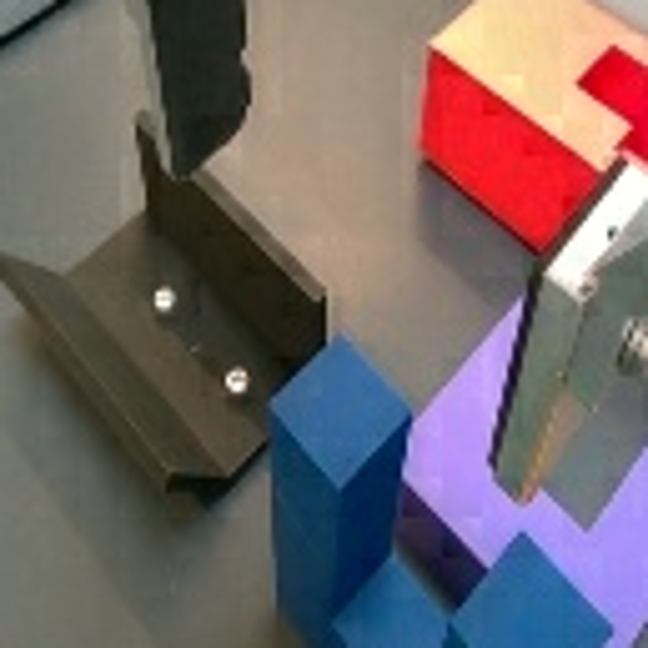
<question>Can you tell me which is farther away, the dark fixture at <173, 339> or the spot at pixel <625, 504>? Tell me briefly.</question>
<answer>The dark fixture at <173, 339>, by depth.</answer>
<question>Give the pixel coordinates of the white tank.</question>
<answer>I can't find the white tank in this picture.</answer>
